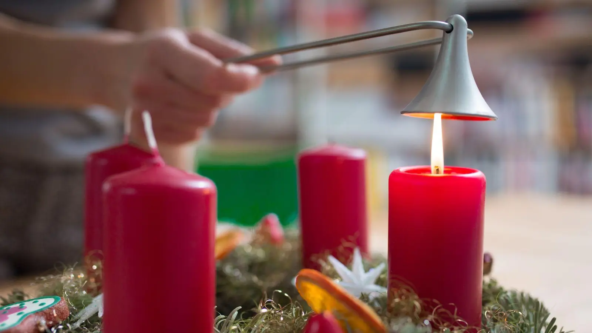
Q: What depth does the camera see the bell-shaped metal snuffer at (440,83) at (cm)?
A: 37 centimeters.
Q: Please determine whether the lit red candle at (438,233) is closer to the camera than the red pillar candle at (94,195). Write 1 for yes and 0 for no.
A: 1
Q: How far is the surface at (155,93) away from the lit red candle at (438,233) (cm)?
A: 26 centimeters.
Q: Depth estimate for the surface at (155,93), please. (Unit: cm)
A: 55 centimeters.
